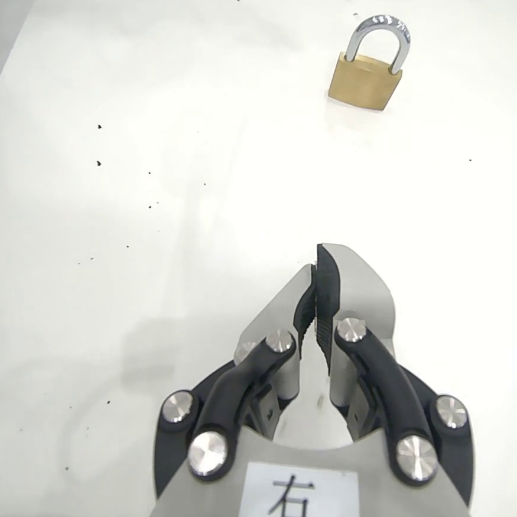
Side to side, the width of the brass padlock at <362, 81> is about 0.040 meters.
